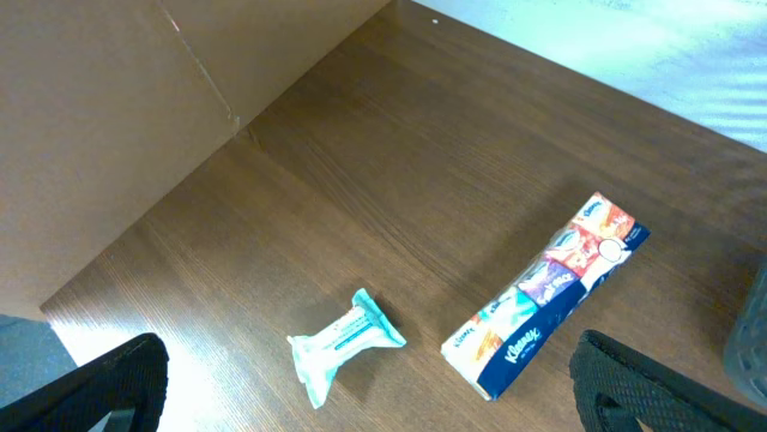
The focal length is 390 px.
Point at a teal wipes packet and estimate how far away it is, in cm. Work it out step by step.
Location: (361, 330)
Opposite edges: (298, 375), (382, 314)
Span in pixels = √((382 − 298)² + (375 − 314)²) = 104 px
Actual span ≈ 11.5 cm
Depth = focal length × actual span ÷ span in pixels = 390 × 11.5 ÷ 104 = 43.1 cm
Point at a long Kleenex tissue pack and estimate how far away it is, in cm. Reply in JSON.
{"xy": [491, 348], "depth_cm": 40.2}
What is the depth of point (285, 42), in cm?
63.3
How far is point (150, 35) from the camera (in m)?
0.47
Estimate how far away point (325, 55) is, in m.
0.72
